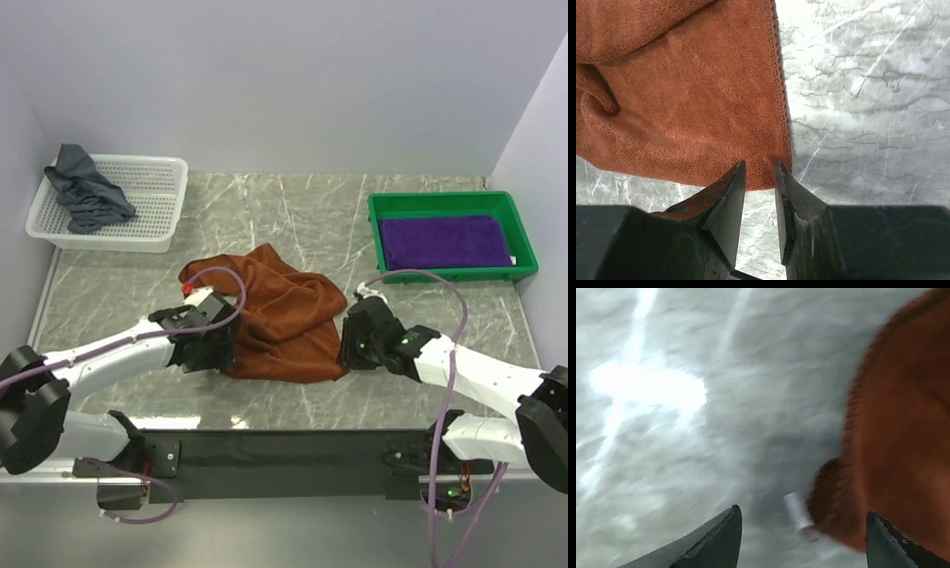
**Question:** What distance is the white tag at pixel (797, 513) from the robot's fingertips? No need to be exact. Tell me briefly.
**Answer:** The distance separating the white tag at pixel (797, 513) from the fingertips is 2 cm.

